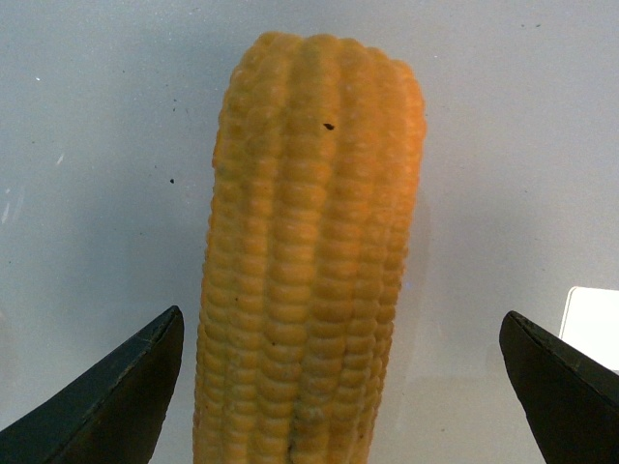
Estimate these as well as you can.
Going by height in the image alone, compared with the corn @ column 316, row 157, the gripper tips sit lower.
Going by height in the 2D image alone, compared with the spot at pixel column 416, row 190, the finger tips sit lower.
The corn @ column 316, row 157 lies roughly 4.6 cm from the fingertips.
